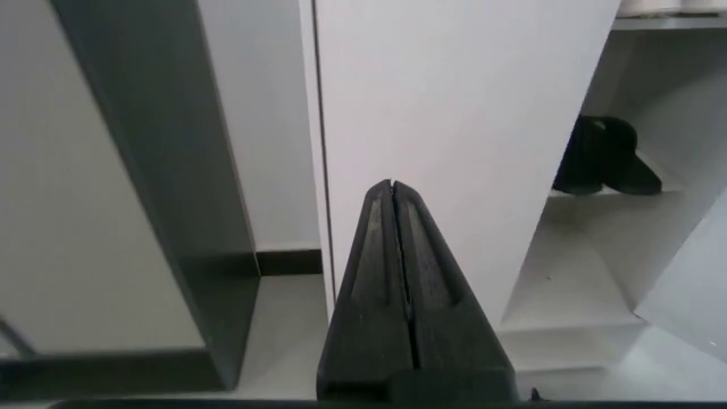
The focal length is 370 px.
Q: Say the depth of the spot at pixel <272, 157>.
A: 0.745 m
Q: So how far away from us is the spot at pixel <172, 119> in this picture?
A: 0.489 m
Q: Is the spot at pixel <327, 83> in front of the spot at pixel <389, 160>, as seen from the camera? True or false?
A: True
Q: distance camera the spot at pixel <116, 81>
A: 0.373 m
Q: What is the depth value of the spot at pixel <377, 51>?
A: 0.359 m
Q: What distance is the spot at pixel <556, 92> from the camera at?
A: 0.385 m
